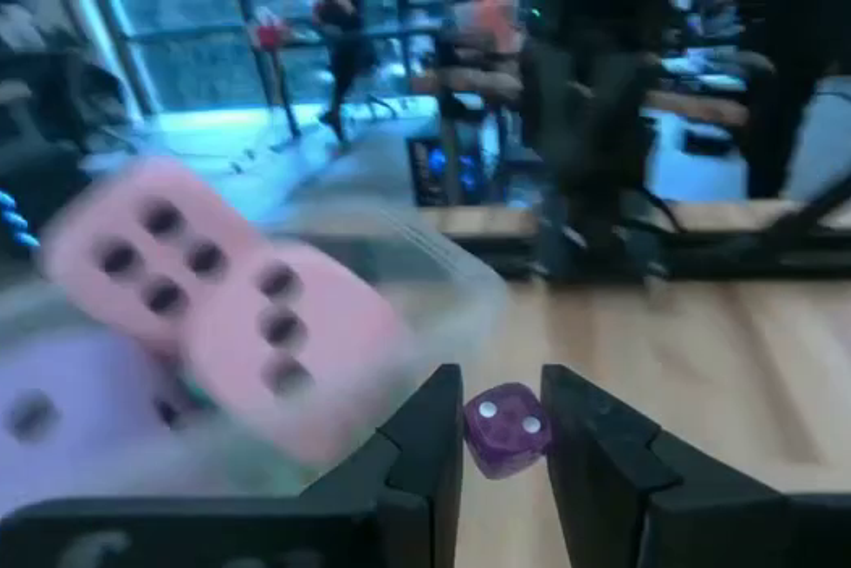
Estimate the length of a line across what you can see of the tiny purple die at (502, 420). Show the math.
Real size ≈ 1.6 cm
Edge pixels: (489, 389), (523, 469)
Size in the image = sqrt((523 - 489)^2 + (469 - 389)^2) = 87 px
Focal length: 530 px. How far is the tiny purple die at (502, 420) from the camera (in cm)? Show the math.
Depth = focal length * real size / size in the image = 530 * 1.6 / 87 = 9.7 cm
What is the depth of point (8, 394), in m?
0.195
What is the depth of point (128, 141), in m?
4.554
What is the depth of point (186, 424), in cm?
22.3
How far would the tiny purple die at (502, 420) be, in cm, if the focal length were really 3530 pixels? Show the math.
Depth = focal length * real size / size in the image = 3530 * 1.6 / 87 = 64.9 cm
